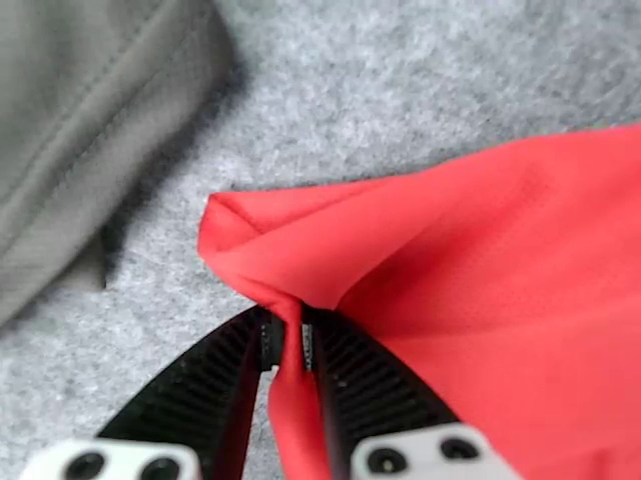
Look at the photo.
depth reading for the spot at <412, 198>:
9.8 cm
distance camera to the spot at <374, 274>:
11.1 cm
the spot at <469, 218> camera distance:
10.1 cm
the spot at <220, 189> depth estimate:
10.5 cm
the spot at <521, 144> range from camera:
9.8 cm
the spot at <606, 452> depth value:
13.6 cm
